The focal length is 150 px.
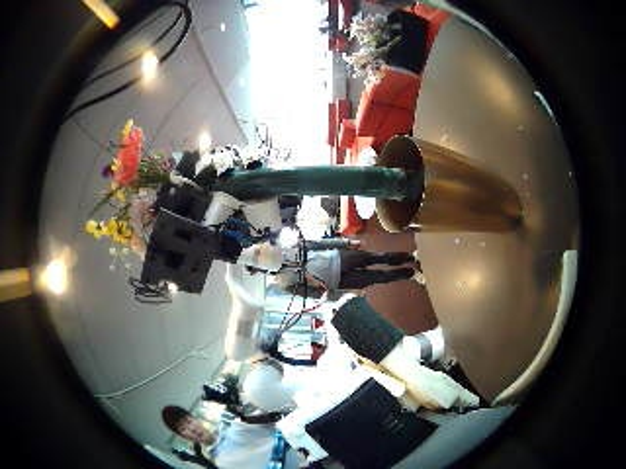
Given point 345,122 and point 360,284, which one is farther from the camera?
point 345,122

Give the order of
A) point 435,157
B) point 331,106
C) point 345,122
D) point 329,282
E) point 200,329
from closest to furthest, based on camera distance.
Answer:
1. point 435,157
2. point 329,282
3. point 200,329
4. point 345,122
5. point 331,106

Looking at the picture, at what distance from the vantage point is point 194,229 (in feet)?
0.36

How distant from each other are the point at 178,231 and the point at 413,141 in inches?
8.44

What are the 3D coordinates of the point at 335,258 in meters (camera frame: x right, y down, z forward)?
(0.216, 0.228, 1.187)

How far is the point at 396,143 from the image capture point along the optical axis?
13.3 cm

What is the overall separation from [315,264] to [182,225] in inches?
44.29

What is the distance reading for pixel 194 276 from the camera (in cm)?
12.5

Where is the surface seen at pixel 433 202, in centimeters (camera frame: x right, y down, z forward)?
(10.1, -2.4, 9.7)

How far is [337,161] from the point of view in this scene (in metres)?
3.93

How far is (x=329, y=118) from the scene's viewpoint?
12.410ft

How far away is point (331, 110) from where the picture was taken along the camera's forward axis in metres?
3.64

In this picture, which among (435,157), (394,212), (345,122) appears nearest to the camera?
(435,157)

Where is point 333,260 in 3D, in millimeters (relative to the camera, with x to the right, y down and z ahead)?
(199, 243, 1180)

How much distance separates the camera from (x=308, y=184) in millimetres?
133

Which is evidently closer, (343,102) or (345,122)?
(345,122)

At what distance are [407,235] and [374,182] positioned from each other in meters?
1.84

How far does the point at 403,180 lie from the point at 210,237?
0.670ft

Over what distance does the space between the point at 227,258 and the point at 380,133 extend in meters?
1.86

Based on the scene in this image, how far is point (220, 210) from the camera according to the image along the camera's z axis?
0.14 meters

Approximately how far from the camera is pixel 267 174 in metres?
0.13

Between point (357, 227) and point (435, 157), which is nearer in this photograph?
point (435, 157)

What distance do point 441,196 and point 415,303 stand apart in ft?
5.93
